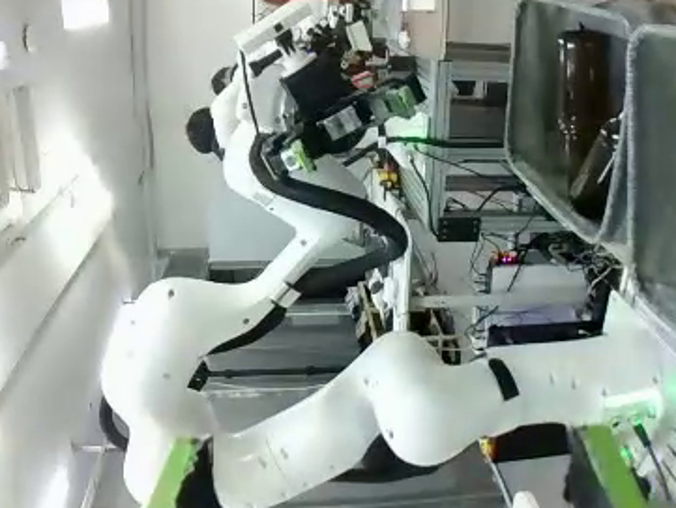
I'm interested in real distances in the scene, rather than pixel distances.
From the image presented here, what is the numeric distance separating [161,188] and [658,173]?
555.9cm

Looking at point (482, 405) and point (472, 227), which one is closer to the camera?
point (482, 405)

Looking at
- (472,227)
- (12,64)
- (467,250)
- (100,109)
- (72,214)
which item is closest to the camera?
(472,227)

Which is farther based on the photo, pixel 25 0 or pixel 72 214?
pixel 72 214

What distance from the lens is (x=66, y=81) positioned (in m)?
3.849

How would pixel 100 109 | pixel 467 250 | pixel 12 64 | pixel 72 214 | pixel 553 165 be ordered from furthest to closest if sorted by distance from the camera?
pixel 100 109 > pixel 72 214 > pixel 12 64 > pixel 467 250 > pixel 553 165

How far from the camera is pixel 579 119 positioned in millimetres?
723

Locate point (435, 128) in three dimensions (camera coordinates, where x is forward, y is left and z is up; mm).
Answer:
(2162, -316, 410)

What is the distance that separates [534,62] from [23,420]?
317.6cm

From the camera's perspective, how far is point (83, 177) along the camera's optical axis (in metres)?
4.162

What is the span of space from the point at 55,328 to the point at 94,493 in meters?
1.151

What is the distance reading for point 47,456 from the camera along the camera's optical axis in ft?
11.123

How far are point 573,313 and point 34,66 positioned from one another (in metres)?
3.001

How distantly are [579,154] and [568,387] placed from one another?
317 millimetres

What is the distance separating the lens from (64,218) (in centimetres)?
383.3

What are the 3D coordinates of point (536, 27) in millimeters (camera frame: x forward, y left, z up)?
(768, -240, 278)

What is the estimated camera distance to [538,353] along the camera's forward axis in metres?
0.875

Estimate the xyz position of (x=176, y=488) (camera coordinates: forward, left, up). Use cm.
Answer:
(11.8, 3.0, -4.3)

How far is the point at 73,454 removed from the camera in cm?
377.2

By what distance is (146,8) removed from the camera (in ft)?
17.360

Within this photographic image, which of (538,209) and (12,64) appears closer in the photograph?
(538,209)

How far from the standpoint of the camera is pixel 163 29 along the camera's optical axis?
5388 mm

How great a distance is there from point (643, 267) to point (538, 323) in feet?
6.290
